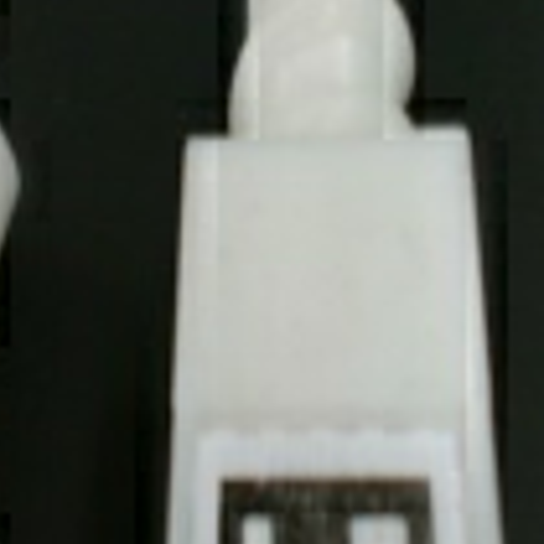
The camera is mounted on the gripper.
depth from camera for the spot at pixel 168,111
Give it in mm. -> 129 mm from the camera.
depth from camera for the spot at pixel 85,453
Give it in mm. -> 112 mm from the camera.
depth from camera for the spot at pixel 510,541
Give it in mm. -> 104 mm from the camera.
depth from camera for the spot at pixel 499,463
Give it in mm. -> 107 mm from the camera.
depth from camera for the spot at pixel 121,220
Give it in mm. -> 124 mm from the camera.
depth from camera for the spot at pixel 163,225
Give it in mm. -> 123 mm from the camera.
